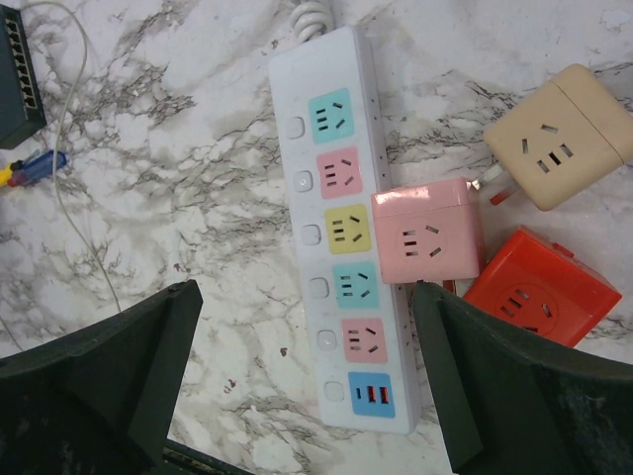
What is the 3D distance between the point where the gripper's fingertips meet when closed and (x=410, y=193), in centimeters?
11.5

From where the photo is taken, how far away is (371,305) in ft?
0.93

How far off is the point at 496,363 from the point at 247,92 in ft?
1.10

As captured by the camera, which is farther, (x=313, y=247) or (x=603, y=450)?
(x=313, y=247)

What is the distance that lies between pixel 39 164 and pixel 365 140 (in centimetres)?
45.5

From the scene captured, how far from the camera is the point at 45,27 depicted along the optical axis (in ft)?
1.61

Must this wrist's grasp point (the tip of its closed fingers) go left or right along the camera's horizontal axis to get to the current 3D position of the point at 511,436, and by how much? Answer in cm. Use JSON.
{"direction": "right", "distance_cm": 4.2}

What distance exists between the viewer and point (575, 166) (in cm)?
19.7

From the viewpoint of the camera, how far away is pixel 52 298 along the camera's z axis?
545 millimetres

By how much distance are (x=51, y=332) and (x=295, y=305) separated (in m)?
0.42

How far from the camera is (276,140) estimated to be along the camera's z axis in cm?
34.5

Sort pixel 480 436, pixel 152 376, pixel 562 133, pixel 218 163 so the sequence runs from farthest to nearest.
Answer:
pixel 218 163
pixel 562 133
pixel 152 376
pixel 480 436

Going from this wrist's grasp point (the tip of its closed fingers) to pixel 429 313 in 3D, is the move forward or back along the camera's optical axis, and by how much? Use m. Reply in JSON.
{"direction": "back", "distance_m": 0.023}

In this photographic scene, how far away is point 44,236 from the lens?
54.0 cm

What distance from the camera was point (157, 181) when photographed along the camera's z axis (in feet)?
1.38

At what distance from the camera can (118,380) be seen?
92 mm

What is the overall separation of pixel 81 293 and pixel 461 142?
498mm

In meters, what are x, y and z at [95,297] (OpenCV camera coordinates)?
(-0.289, 0.074, 0.496)

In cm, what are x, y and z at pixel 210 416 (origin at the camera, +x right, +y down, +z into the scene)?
(-11.9, 19.1, 41.9)

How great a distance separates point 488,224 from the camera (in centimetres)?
27.0

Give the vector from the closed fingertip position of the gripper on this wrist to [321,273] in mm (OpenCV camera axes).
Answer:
(8, 6, 153)

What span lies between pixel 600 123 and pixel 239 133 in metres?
0.28

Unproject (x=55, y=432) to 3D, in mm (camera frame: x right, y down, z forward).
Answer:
(-48, 35, 70)

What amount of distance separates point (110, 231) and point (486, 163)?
423mm

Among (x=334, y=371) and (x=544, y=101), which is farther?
(x=334, y=371)

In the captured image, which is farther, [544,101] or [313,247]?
[313,247]

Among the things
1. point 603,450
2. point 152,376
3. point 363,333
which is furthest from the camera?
point 363,333
